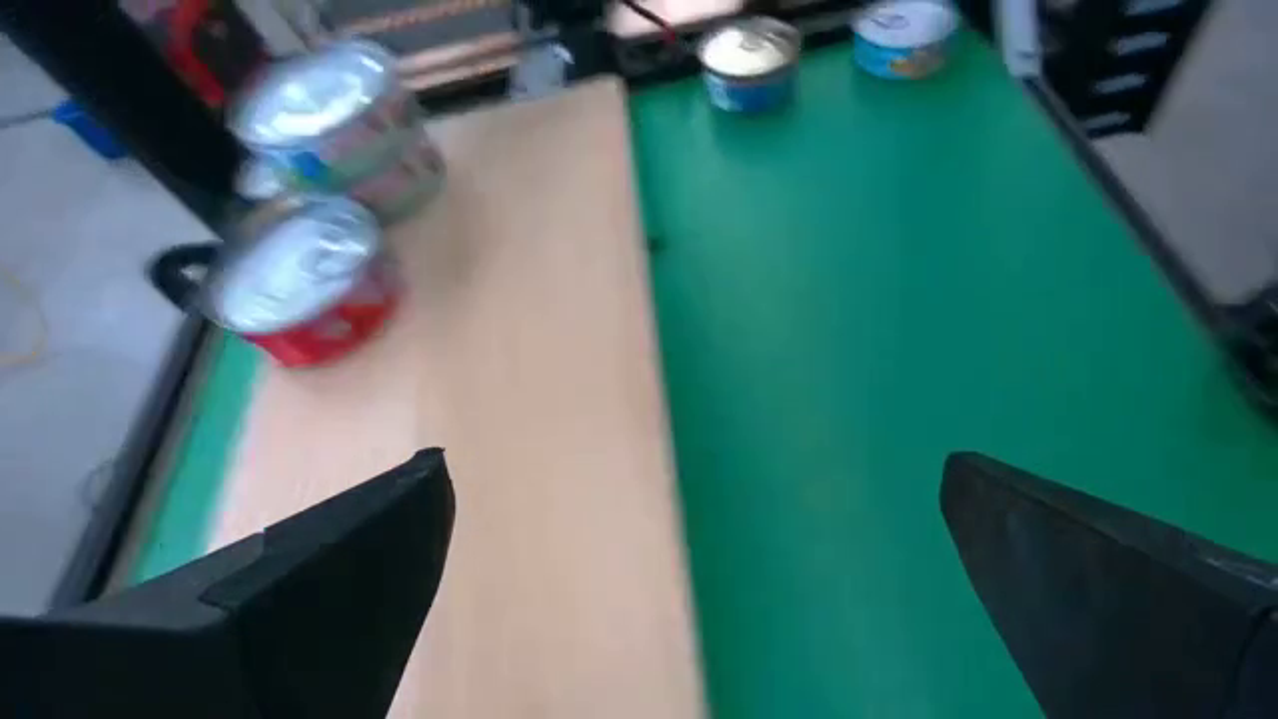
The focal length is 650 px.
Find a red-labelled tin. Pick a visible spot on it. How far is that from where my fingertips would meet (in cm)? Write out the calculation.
Where the fingertips would meet: pixel (704, 479), depth ≈ 11.0 cm
Red-labelled tin: pixel (300, 288), depth ≈ 29.1 cm
Forward = object depth − fingertip depth = 29.1 − 11.0 = 18.1 cm
Right of the fingertips ≈ -16.6 cm
Down from the fingertips ≈ -5.4 cm
Straight-line distance = √(forward² + right² + down²) = √(18.1² + (-16.6)² + (-5.4)²) = 25.1 cm
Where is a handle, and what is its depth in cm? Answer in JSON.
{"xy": [184, 258], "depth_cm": 59.2}
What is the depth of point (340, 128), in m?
0.32
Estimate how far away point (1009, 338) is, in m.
0.41
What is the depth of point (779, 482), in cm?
38.3
